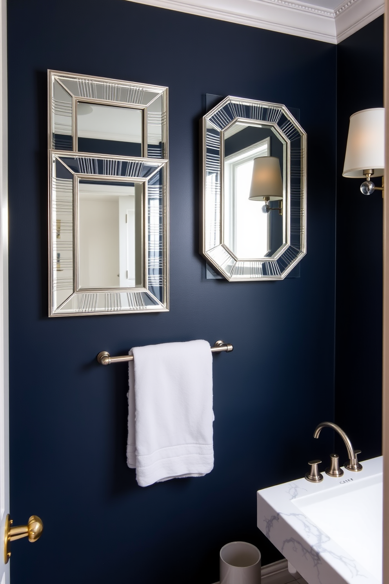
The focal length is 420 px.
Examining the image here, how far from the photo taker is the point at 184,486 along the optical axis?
1.71 metres

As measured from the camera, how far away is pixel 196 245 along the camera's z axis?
1693 millimetres

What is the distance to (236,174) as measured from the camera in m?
1.71

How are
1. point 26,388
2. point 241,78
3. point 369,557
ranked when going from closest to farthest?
point 369,557, point 26,388, point 241,78

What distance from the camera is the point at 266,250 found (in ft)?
5.81

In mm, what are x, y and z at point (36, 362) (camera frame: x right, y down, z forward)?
(-550, 245, 1478)

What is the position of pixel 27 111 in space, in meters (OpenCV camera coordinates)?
(-0.56, -0.61, 1.43)

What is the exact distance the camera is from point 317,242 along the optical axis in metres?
1.93

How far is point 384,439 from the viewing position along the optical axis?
11.0 inches

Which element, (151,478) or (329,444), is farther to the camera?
(329,444)

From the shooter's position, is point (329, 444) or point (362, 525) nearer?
point (362, 525)

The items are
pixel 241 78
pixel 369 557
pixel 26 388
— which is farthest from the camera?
pixel 241 78

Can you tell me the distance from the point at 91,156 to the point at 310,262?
1049 mm

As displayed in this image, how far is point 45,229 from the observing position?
1.47m

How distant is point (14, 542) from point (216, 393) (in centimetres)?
89

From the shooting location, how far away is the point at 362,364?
1.82 meters

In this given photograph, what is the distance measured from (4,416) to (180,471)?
0.82m

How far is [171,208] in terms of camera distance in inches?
64.8

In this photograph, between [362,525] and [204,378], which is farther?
[204,378]

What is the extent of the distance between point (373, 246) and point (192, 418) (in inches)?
39.4

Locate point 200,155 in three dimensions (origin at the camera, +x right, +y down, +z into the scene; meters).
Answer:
(0.02, -0.54, 1.67)

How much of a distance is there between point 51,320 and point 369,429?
135 cm

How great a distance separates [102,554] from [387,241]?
5.64ft
